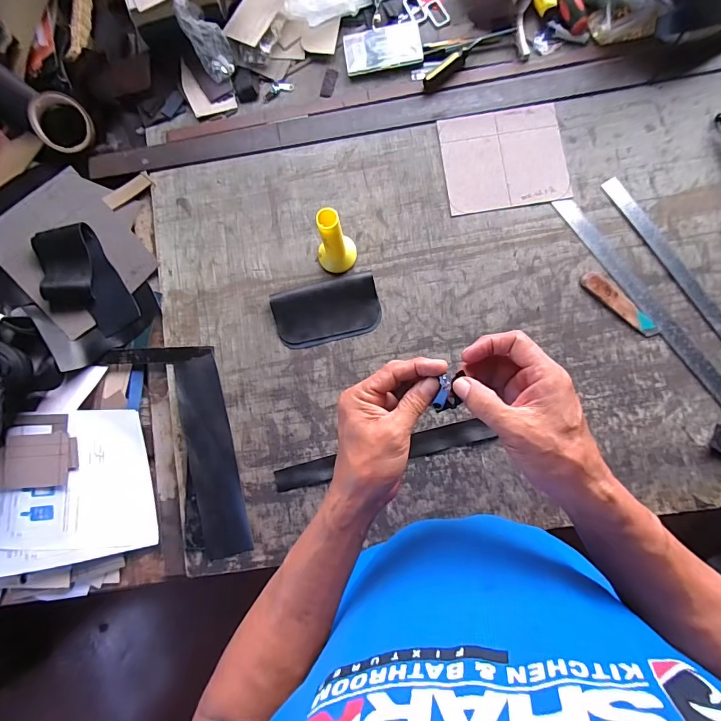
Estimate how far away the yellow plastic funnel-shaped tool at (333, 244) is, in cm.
57.6
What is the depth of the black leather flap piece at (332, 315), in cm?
61.9
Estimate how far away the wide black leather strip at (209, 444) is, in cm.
60.6
